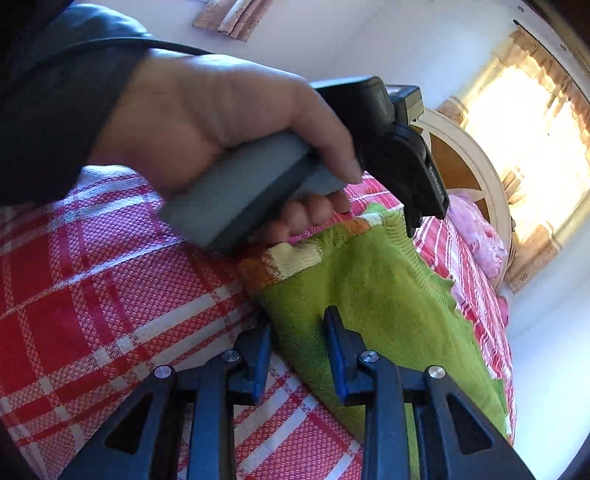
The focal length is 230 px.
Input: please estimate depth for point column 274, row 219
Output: 116 mm.
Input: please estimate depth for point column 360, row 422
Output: 93 mm.
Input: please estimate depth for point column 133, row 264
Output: 91 mm.
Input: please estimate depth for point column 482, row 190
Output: 1170 mm.
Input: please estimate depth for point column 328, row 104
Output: 96 mm.
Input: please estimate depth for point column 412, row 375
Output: 69 mm.
